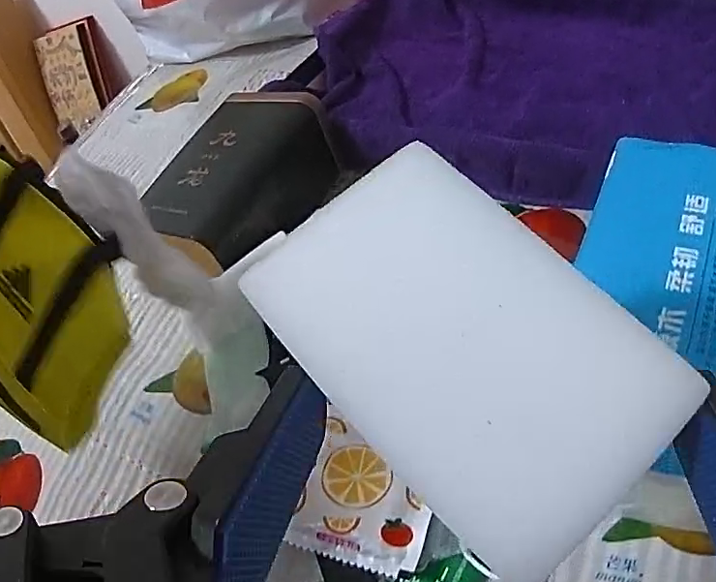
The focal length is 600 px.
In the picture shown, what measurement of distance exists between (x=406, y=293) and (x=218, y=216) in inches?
8.34

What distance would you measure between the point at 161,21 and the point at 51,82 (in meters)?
0.52

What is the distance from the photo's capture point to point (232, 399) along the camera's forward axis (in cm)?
26.7

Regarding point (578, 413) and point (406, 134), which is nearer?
point (578, 413)

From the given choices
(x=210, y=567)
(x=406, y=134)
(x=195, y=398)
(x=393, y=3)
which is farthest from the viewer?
(x=393, y=3)

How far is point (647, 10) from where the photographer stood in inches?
14.48

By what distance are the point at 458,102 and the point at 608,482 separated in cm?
34.1

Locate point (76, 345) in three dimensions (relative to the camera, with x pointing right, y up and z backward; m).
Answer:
(-0.114, -0.024, -0.221)

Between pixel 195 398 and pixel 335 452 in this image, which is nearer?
pixel 335 452

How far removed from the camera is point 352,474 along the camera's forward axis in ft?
0.76

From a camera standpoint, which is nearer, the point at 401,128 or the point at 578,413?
the point at 578,413

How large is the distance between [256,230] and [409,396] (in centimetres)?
23.3

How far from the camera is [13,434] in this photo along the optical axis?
33.6cm

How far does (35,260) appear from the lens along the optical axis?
20.6cm

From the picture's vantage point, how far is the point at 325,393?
10.5 centimetres

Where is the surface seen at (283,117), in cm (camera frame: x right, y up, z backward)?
(-4.5, 9.8, -33.4)

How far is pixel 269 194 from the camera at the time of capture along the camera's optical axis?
322 mm

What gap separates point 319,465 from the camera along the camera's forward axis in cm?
23.8

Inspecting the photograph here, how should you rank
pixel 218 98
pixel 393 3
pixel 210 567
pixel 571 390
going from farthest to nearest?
pixel 218 98
pixel 393 3
pixel 571 390
pixel 210 567

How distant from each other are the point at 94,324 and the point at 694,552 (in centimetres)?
24.3

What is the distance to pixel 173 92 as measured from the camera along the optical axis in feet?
1.81

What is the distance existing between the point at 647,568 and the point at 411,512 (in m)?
0.09

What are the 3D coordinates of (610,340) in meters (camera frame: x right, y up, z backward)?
(0.042, -0.009, -0.095)
